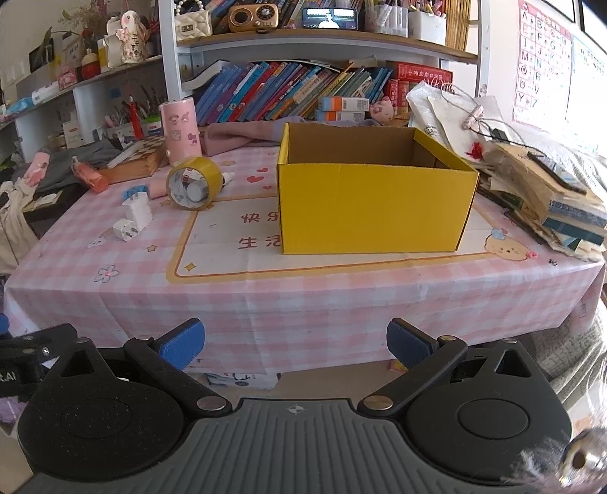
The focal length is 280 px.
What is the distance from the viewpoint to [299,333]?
33.7cm

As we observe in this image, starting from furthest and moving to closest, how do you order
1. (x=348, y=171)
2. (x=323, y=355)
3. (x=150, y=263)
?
1. (x=323, y=355)
2. (x=150, y=263)
3. (x=348, y=171)

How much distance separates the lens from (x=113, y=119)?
804 millimetres

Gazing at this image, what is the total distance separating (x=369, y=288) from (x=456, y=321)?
0.165 m

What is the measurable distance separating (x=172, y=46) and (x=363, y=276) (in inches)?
29.62

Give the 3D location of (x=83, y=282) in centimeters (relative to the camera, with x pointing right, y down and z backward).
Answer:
(-28.8, 4.0, -30.8)

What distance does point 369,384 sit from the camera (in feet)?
3.024

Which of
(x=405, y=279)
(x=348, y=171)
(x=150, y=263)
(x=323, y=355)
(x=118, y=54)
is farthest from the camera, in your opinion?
(x=118, y=54)

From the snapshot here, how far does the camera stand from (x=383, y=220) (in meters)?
0.312

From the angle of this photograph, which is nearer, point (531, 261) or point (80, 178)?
point (531, 261)

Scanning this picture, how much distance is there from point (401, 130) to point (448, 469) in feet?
1.639

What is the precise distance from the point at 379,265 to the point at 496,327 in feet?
0.854

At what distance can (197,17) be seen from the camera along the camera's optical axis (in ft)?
1.749

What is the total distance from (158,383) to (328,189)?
0.847ft

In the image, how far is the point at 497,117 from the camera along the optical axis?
593mm

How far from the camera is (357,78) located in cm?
72.5

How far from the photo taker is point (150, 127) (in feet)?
2.514

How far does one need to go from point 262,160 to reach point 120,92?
0.794 m

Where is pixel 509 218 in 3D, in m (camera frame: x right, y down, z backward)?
(0.402, -0.065, -0.415)

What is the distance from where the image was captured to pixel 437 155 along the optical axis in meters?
0.366

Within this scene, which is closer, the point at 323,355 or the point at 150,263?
the point at 150,263

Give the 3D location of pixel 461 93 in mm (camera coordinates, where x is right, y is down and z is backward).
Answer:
(503, -478, -643)

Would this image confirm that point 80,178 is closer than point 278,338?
No
